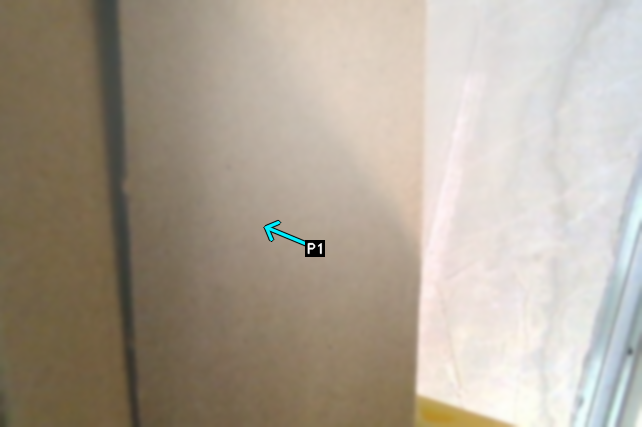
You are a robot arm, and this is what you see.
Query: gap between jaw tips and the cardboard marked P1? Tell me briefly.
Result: Looks like 49 mm.
